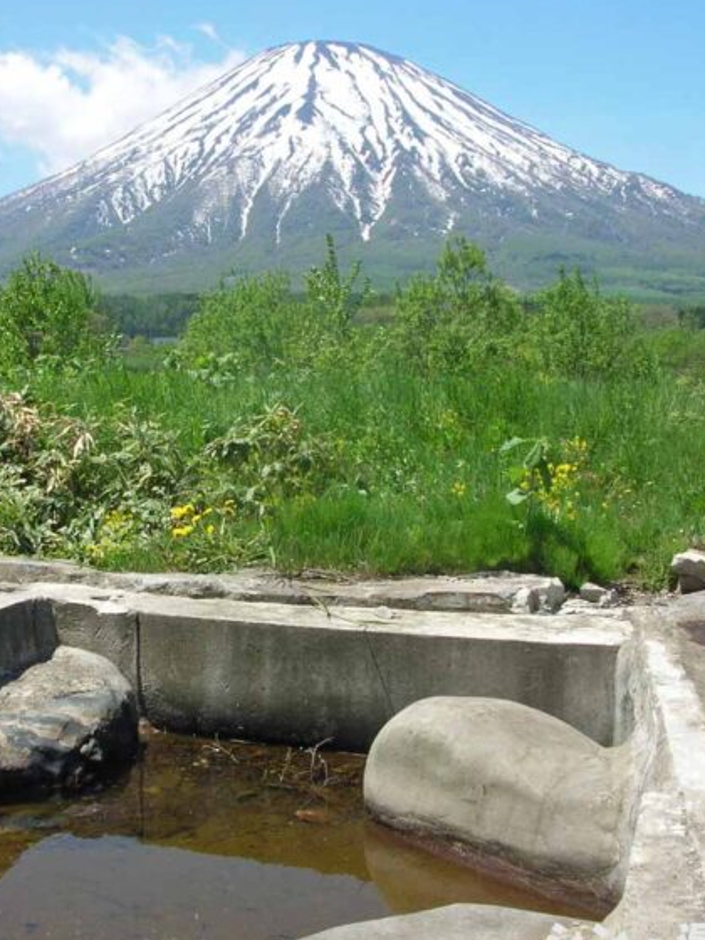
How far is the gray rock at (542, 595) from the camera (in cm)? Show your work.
Edge pixels: (512, 596), (568, 596)
True size ~ 25.7 cm
Apparent size = 568 - 512 = 56 px
Focal length ~ 1280 px
Depth = focal length * true size / apparent size = 1280 * 25.7 / 56 = 587.4 cm
